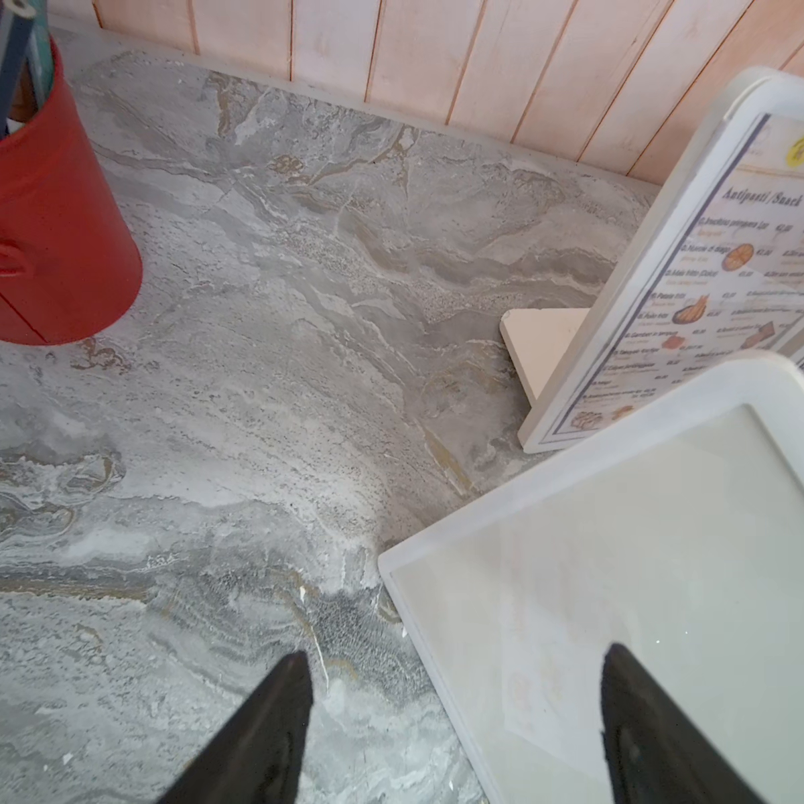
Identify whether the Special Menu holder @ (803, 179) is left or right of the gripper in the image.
right

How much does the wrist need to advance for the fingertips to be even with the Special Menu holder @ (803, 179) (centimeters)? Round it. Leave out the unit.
15

